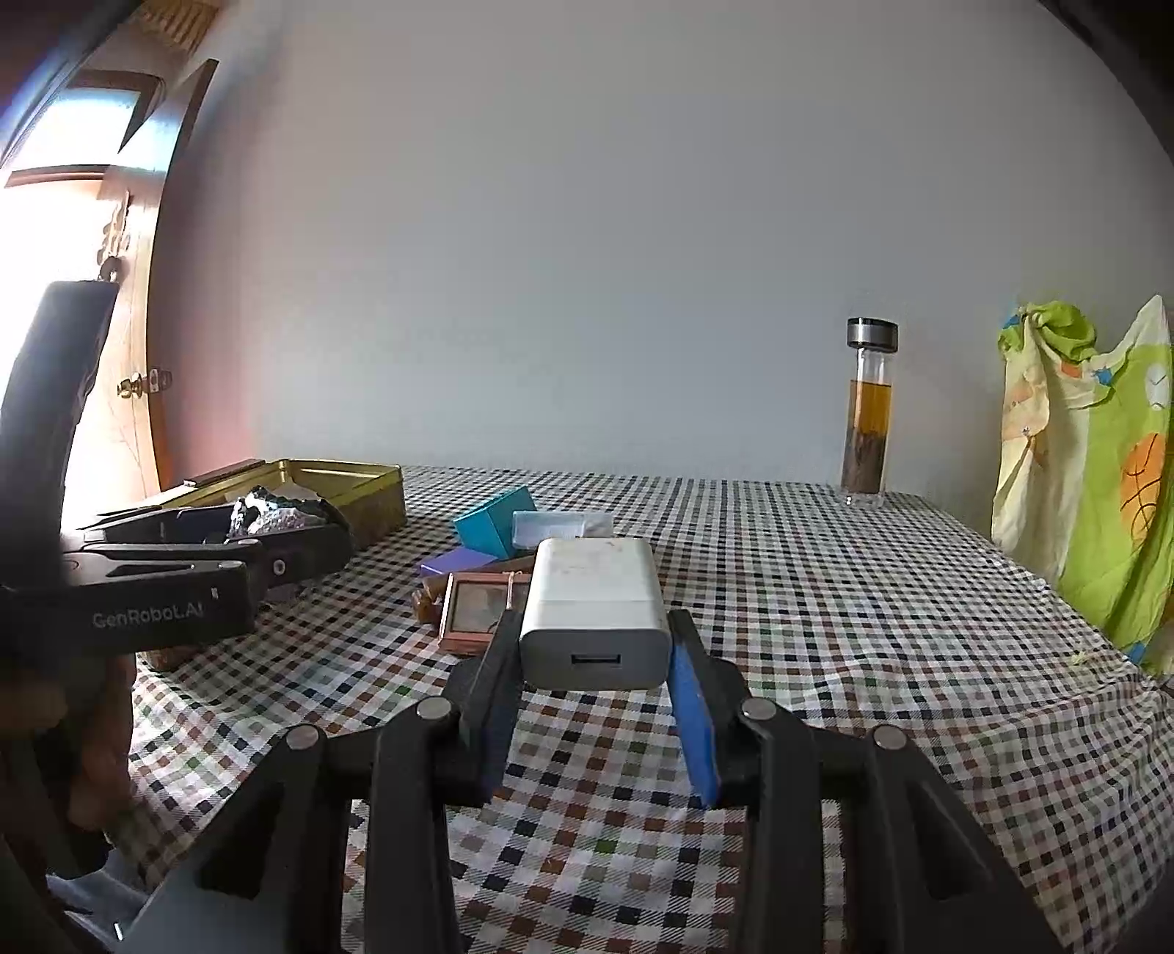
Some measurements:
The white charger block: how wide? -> approx. 3.4 centimeters
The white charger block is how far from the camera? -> approx. 10.4 centimeters
